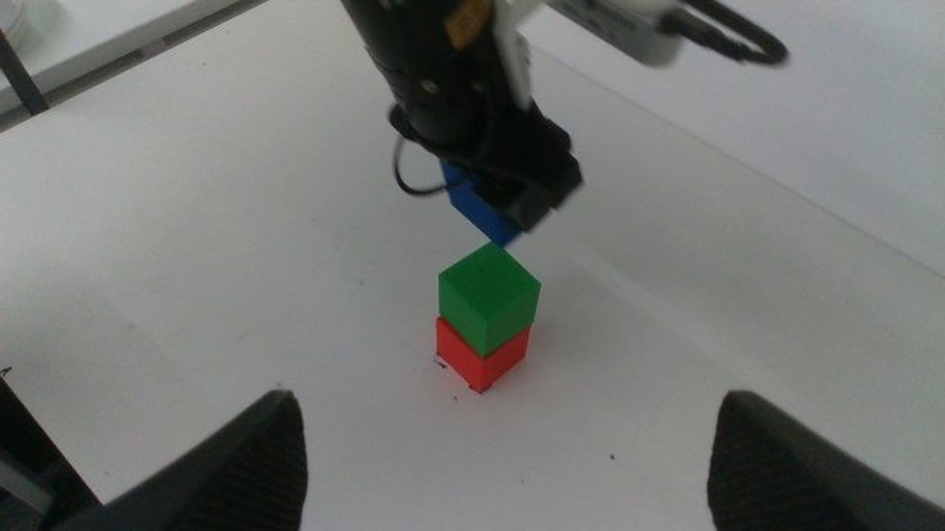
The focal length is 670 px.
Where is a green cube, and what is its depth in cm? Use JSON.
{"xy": [490, 289], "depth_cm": 43.7}
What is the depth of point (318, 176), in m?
0.63
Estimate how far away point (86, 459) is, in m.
0.47
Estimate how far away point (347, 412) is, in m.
0.50
